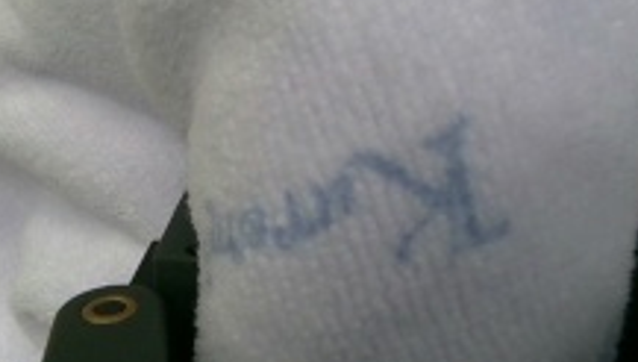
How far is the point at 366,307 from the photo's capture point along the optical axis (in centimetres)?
6.6

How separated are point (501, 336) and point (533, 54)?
1.17 inches

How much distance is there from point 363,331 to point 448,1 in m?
0.04

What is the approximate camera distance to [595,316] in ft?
0.24

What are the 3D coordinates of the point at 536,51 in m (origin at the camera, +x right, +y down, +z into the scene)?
(0.022, -0.013, 0.065)

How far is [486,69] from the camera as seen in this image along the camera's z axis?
64 millimetres

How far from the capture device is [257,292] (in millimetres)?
69

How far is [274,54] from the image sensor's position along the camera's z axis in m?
0.07

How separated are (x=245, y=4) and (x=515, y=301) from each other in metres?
0.04

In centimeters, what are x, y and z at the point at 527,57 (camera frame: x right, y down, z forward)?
(2.1, -1.2, 6.4)

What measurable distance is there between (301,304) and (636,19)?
0.05 meters

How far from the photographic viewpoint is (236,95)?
0.07 meters

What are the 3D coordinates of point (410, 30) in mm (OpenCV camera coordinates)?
(9, -15, 63)

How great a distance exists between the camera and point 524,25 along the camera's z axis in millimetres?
64

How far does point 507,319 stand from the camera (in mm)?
68

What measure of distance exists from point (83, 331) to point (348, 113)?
3.7 cm

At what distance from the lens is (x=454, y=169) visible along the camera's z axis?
6.4 centimetres
